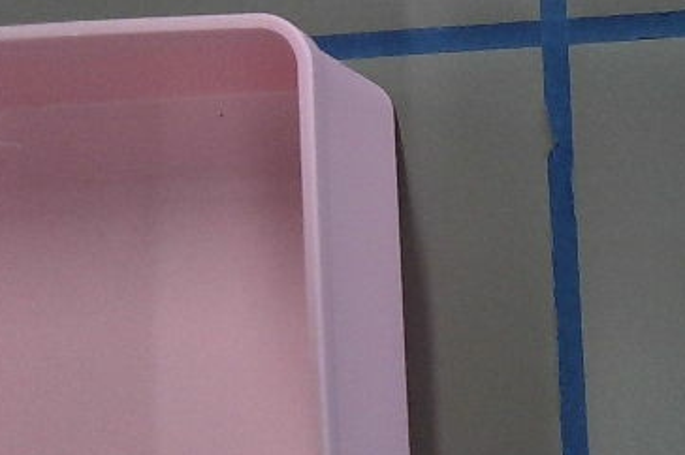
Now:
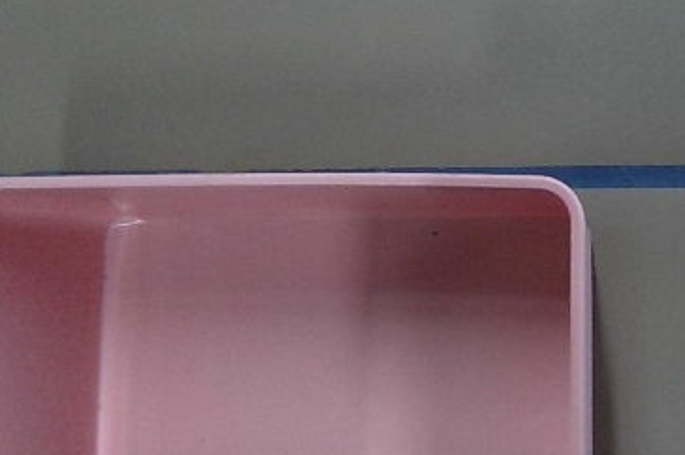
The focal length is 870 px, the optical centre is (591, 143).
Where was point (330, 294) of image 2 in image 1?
[107, 187]
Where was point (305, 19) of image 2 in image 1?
out of view
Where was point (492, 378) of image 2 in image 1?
[292, 270]
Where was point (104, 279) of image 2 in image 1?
out of view
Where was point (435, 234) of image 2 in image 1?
[221, 114]
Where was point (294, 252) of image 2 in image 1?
[65, 143]
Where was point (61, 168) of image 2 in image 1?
out of view
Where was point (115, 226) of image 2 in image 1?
out of view
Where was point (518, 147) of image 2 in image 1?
[310, 12]
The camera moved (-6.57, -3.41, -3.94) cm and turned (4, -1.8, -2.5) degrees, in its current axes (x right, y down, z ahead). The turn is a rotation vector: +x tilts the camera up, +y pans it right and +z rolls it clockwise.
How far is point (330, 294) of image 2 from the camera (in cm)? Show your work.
Match in image 1: (107, 187)
Lens distortion: small
Corrected for the turn = (107, 187) rotated by (-4, 1.8, 2.5) degrees = (137, 227)
Disparity in x = 137 - 330 = -193 px
Pixels from centre = 137 - 591 = -454 px
Depth = (focal length · move right - pixels from centre · move ahead) / disparity = (870 · (-6.57) - (-454) · (-3.94)) / (-193) = (-5715.9 - 1788.76) / (-193) = -7504.66 / (-193) = 38.9 cm
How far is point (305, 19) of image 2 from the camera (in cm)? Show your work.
Match in image 1: out of view, so can't triangulate
Depth ≈ 40.3 cm
